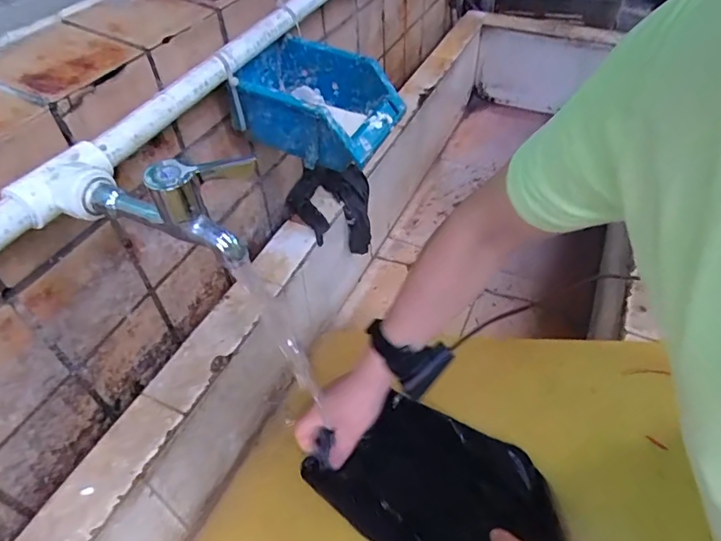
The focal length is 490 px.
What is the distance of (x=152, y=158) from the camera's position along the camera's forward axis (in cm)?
46.7

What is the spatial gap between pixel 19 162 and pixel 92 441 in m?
0.287

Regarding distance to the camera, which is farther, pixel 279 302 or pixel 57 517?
pixel 279 302

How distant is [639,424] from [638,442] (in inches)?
0.81

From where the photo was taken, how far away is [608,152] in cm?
27.5

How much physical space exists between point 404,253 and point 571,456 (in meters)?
0.493

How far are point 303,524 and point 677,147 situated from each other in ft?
1.620

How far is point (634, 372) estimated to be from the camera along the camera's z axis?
0.503 meters

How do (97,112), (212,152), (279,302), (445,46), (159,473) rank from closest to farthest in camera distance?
(97,112) → (159,473) → (212,152) → (279,302) → (445,46)

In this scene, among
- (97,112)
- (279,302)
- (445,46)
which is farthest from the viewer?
(445,46)

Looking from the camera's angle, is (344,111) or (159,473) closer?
(159,473)

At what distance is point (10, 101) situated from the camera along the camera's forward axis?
1.201 ft

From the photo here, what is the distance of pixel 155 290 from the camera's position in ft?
1.709

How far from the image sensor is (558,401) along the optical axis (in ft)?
1.720

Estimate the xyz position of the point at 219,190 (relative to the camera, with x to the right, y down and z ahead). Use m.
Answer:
(-0.168, -0.096, 0.580)

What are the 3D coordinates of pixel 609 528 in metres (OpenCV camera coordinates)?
(0.205, 0.212, 0.401)

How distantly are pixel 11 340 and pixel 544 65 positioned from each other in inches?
46.57

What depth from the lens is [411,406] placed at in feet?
1.897

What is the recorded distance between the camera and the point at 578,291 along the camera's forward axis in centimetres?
78.3

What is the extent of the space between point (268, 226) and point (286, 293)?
0.128m

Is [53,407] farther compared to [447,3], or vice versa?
[447,3]

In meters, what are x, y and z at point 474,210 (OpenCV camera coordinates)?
(0.103, -0.054, 0.441)

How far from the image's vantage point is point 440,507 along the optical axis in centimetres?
46.8
